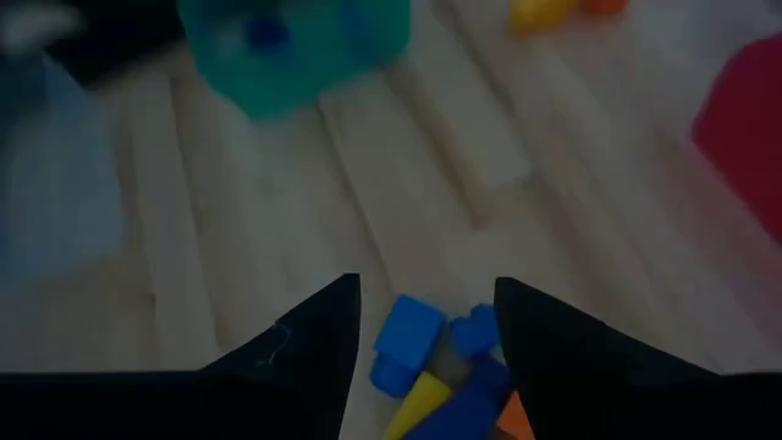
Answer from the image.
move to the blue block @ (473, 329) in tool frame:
3.6 cm to the right; 8.6 cm down; 10.1 cm forward.
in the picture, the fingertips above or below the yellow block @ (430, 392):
Above.
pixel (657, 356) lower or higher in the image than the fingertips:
Lower.
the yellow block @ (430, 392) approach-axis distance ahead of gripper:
9.2 cm.
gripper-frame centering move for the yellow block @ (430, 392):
1.1 cm to the right; 12.5 cm down.
